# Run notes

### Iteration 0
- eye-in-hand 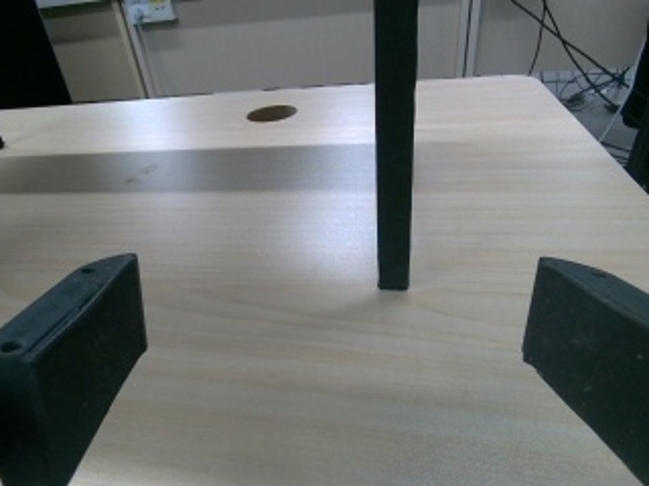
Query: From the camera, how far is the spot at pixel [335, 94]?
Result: 0.320 m
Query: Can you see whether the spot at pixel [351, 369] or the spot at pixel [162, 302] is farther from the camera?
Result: The spot at pixel [162, 302]

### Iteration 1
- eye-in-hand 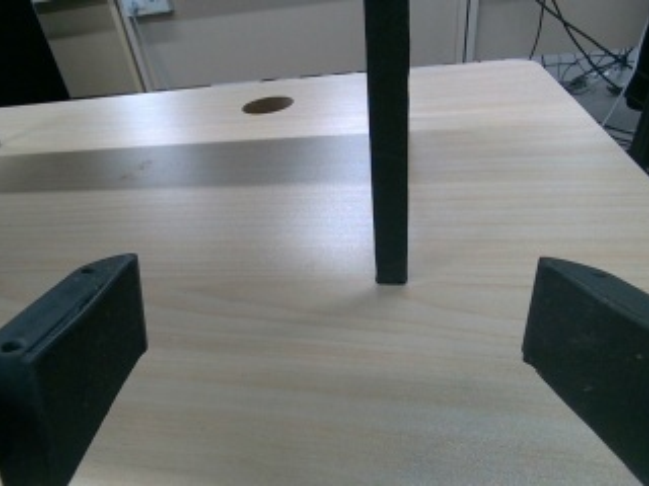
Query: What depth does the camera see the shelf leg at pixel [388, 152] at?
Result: 0.105 m
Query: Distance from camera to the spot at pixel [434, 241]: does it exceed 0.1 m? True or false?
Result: True
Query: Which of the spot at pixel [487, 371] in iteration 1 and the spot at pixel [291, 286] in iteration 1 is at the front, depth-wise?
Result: The spot at pixel [487, 371] in iteration 1
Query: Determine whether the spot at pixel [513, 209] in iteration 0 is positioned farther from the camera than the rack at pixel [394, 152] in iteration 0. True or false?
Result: True
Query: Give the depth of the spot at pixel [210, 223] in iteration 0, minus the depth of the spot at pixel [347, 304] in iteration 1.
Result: 0.048 m
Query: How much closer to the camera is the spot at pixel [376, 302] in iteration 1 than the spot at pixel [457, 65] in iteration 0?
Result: 0.950 m
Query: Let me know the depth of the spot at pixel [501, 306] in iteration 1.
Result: 0.123 m
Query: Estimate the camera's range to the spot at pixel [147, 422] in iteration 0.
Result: 0.101 m
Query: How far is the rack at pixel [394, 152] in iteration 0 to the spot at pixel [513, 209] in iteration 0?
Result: 0.086 m
